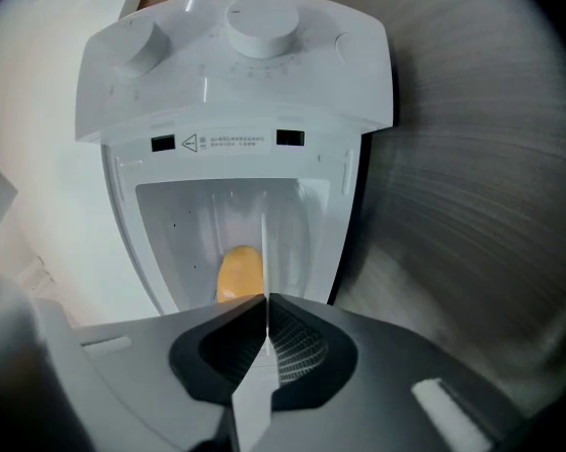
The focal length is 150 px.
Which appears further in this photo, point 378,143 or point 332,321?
point 378,143

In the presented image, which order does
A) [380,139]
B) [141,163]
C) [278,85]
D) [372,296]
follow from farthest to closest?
[372,296] > [380,139] > [141,163] > [278,85]

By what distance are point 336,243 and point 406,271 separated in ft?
0.23

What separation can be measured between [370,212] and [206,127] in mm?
161

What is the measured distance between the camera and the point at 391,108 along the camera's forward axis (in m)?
0.08

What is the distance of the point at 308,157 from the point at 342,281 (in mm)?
156

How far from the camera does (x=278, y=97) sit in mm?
69

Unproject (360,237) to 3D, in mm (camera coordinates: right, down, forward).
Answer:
(83, 12, 155)

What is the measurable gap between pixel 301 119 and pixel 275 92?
0.105ft

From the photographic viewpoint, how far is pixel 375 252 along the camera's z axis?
135mm

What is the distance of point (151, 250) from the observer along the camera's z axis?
12.3 cm

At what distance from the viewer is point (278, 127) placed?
0.10 meters

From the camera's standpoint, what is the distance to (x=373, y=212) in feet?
0.45

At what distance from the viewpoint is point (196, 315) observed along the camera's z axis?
0.215 ft

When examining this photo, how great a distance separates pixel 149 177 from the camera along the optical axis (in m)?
0.10

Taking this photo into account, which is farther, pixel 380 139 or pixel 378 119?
pixel 380 139

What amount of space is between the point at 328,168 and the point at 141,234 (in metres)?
0.18

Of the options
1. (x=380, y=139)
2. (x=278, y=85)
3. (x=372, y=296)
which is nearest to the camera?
(x=278, y=85)

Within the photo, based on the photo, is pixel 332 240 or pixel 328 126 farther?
pixel 332 240

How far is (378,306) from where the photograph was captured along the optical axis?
0.12m

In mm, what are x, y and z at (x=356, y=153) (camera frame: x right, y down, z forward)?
(65, -63, 119)

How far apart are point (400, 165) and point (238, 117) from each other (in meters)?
0.12

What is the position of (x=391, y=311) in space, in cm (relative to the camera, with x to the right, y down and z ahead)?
(9.4, 7.4, 10.9)
